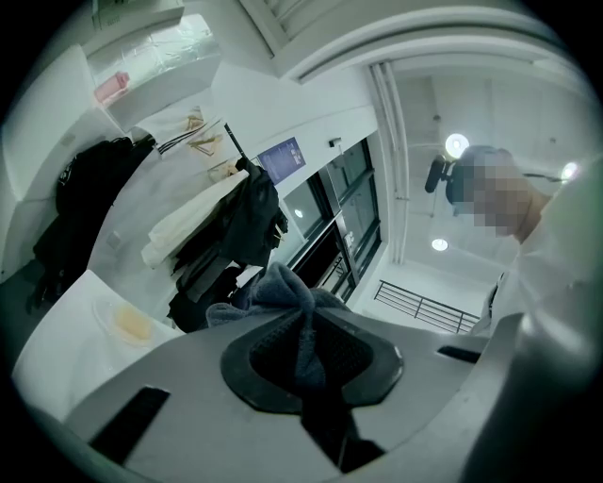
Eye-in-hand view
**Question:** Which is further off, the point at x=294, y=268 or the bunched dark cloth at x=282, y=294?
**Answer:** The point at x=294, y=268.

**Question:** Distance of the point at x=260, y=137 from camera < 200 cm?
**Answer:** Yes.

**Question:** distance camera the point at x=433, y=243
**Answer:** 351 cm.

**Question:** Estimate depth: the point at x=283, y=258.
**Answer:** 194 cm.

